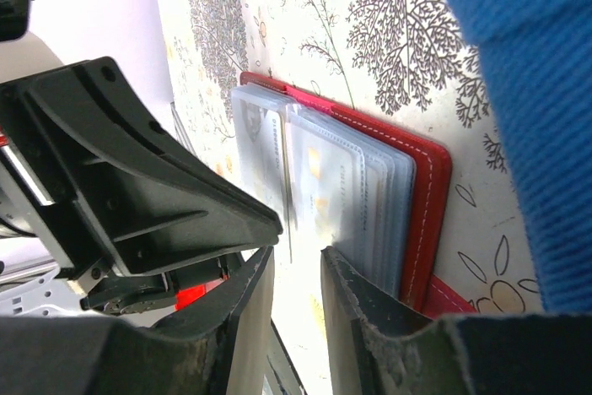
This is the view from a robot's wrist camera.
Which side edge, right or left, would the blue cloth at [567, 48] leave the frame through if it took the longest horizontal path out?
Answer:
left
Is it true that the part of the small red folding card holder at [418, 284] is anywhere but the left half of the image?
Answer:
yes
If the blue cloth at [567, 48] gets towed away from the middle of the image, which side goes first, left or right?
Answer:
right
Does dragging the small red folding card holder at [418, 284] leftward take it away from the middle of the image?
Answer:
no
